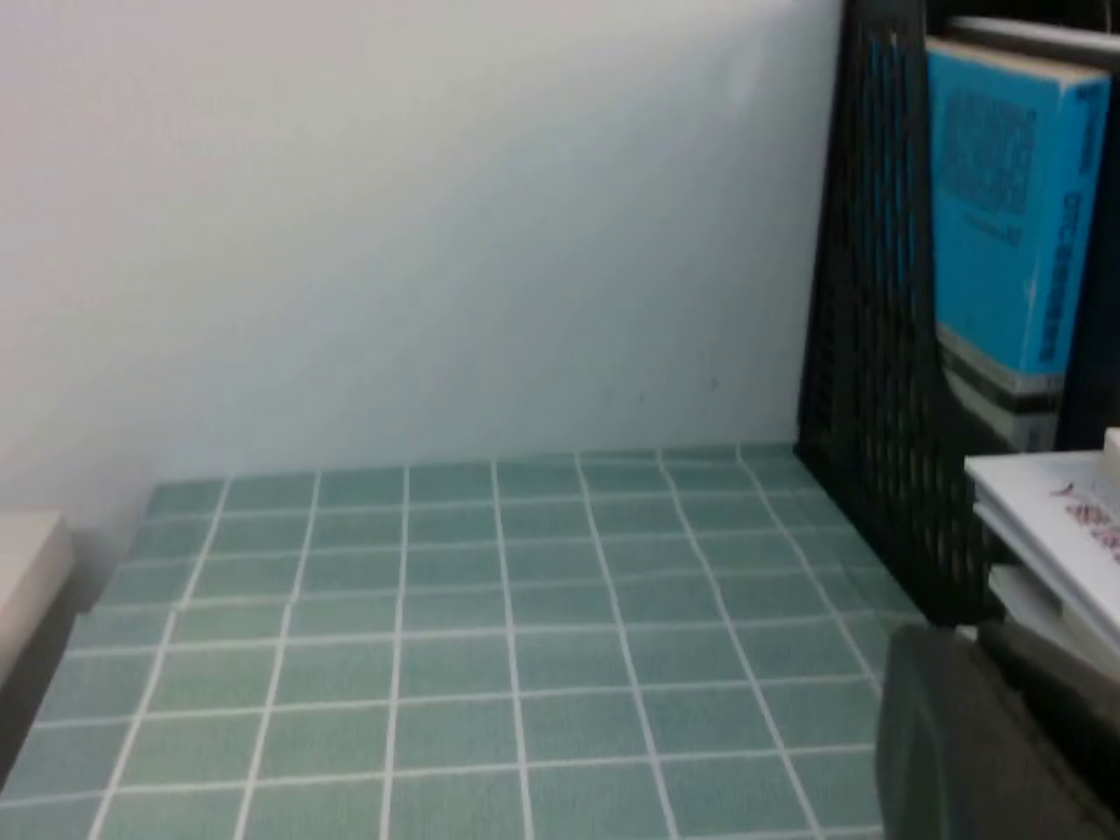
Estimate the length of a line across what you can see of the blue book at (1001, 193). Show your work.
Physical size ≈ 13.7 cm
Endpoints: (970, 410), (1021, 56)
Size in the image = √((1021 - 970)² + (410 - 56)²) = 358 px
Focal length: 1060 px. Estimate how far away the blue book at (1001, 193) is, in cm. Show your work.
Distance = focal length · physical size / size in the image = 1060 · 13.7 / 358 = 40.6 cm
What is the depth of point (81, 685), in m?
0.450
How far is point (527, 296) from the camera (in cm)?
60.7
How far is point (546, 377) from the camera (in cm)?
63.0
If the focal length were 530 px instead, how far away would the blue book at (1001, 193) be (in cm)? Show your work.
Distance = focal length · physical size / size in the image = 530 · 13.7 / 358 = 20.3 cm
